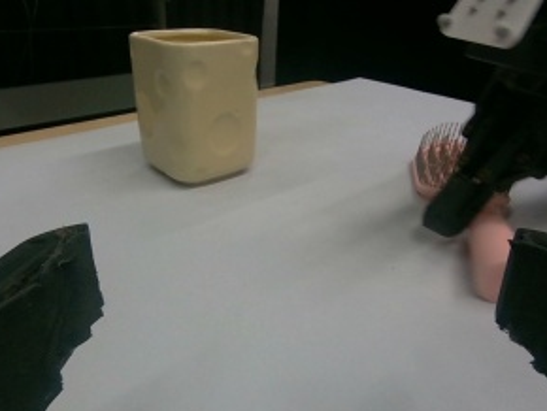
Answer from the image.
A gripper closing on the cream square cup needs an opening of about 9.7 centimeters.
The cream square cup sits 28.4 centimeters from the camera.
